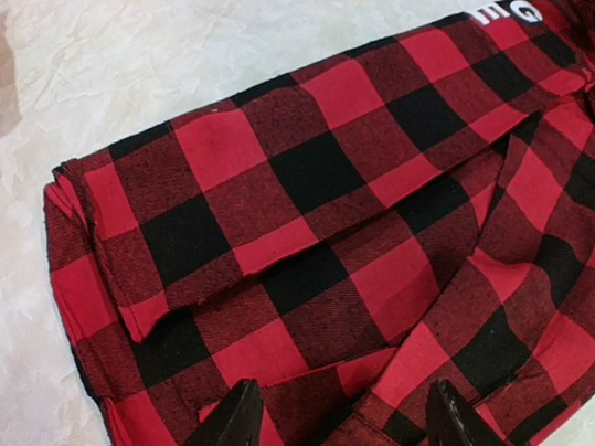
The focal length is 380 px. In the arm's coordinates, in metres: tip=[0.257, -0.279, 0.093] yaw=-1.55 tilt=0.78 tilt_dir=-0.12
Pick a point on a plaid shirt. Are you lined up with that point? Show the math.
Plaid shirt: pixel (457, 200)
Going straight down, the gripper lands at: (320, 370)
Offset right in the image: about 0.075 m
Offset up in the image: about 0.089 m
Image right, in the arm's axes = (cos(yaw), sin(yaw)) = (cos(-1.55), sin(-1.55)) = (0.021, -1.000)
Image up, in the arm's axes = (-sin(yaw), cos(yaw)) = (1.000, 0.021)
Move = offset right * image right + offset up * image up = 0.075 * (0.021, -1.000) + 0.089 * (1.000, 0.021) = (0.091, -0.073) m
Goal = tip + move = (0.257, -0.279) + (0.091, -0.073) = (0.348, -0.352) m
Length of the move = sqrt(0.091^2 + (-0.073)^2) = 0.117 m
Lined up (within 0.02 m)? 0.117 >= 0.02, so no
